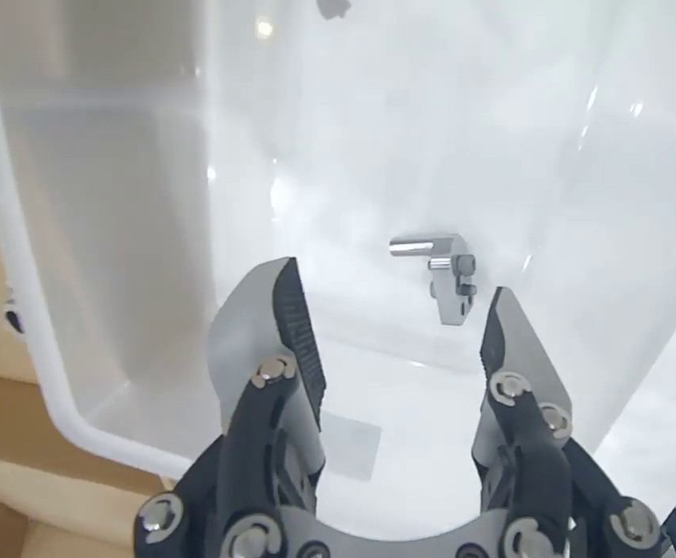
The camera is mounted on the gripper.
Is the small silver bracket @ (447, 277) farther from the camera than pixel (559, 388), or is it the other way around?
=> Comparing pixel (559, 388) and the small silver bracket @ (447, 277), the more distant object is the small silver bracket @ (447, 277).
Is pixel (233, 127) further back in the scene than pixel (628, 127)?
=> Yep
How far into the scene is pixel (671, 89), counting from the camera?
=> The range from the camera to pixel (671, 89) is 0.141 metres.
